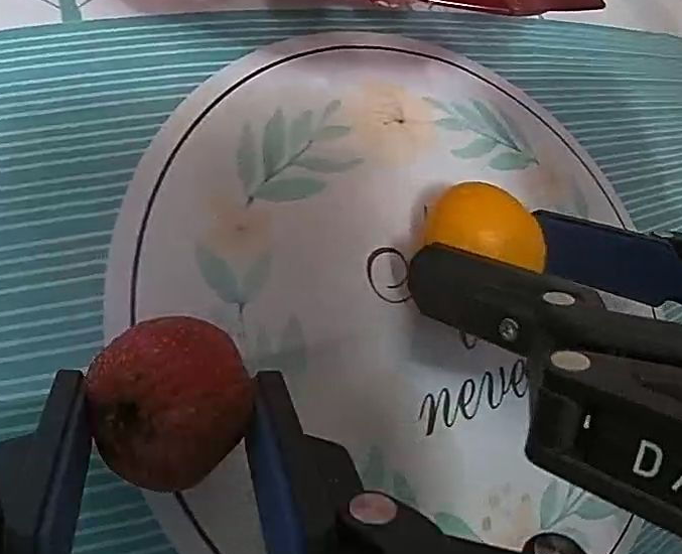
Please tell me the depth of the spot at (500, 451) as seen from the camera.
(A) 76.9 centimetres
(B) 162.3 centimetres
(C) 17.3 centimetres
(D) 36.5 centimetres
(C)
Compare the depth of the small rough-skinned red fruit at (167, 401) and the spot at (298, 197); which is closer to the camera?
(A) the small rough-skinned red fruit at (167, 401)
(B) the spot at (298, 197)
(A)
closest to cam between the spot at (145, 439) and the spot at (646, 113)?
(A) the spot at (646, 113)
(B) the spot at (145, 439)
(B)
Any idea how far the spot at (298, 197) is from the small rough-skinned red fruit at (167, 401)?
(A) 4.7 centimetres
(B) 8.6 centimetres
(B)
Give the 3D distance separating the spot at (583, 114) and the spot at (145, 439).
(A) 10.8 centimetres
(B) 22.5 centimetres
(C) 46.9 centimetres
(B)
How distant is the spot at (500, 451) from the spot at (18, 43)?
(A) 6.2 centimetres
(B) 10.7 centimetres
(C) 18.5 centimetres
(C)
